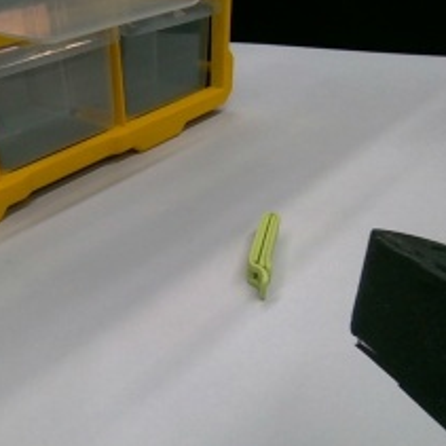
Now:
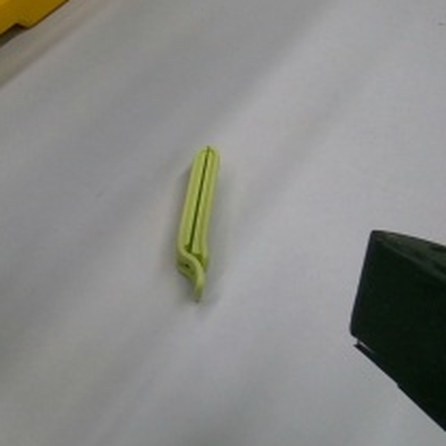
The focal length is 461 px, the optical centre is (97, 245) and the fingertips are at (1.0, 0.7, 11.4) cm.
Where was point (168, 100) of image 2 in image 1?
[241, 192]
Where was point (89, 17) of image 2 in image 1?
[184, 149]
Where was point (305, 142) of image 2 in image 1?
[345, 219]
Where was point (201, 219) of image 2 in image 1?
[266, 248]
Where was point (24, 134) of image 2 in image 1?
[136, 206]
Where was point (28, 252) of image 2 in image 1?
[137, 268]
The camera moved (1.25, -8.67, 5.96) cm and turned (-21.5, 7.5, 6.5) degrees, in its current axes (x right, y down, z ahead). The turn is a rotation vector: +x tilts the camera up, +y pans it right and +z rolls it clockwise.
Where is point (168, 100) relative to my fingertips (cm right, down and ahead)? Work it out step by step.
Match in image 1: (241, 192)
Lens distortion: small
Corrected for the turn = (241, 192) rotated by (21.5, -7.5, -6.5) degrees = (173, -10)
Disparity in y = -10 - 100 = -110 px
Pixels from centre = -10 - 245 = -255 px
Depth = (focal length * move down - pixels from centre * move ahead) / disparity = (461 * (-8.67) - (-255) * 5.96) / (-110) = (-3996.87 - (-1519.8)) / (-110) = -2477.07 / (-110) = 22.5 cm
Right of the camera = (x - centre x) * depth / focal length = (168 - 97) * 22.5 / 461 = 3.5 cm
Down from the camera = (y - centre y) * depth / focal length = (100 - 245) * 22.5 / 461 = -7.1 cm
From the fingertips = (right, down, depth) - fingertips = (3.5, -7.1, 22.5) - (1.0, 0.7, 11.4) = (2.5, -7.8, 11.1) cm
Between the fingers? no
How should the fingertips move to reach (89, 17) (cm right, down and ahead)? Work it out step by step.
Match in image 1: (184, 149)
Lens distortion: small
Corrected for the turn = (184, 149) rotated by (21.5, -7.5, -6.5) degrees = (108, -62)
Disparity in y = -62 - 17 = -79 px
Pixels from centre = -62 - 245 = -307 px
Depth = (focal length * move down - pixels from centre * move ahead) / disparity = (461 * (-8.67) - (-307) * 5.96) / (-79) = (-3996.87 - (-1829.72)) / (-79) = -2167.15 / (-79) = 27.4 cm
Right of the camera = (x - centre x) * depth / focal length = (89 - 97) * 27.4 / 461 = -0.5 cm
Down from the camera = (y - centre y) * depth / focal length = (17 - 245) * 27.4 / 461 = -13.6 cm
From the fingertips = (right, down, depth) - fingertips = (-0.5, -13.6, 27.4) - (1.0, 0.7, 11.4) = (-1.5, -14.3, 16.0) cm
Between the fingers? no
